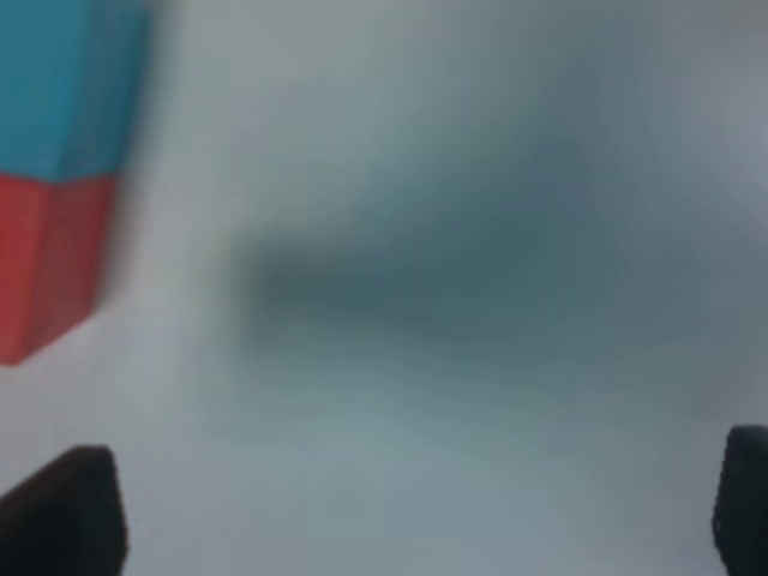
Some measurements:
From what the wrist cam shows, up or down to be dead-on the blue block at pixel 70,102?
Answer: Up
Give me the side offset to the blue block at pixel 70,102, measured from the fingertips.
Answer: Left: 2.6in
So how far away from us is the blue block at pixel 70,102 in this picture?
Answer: About 6.1in
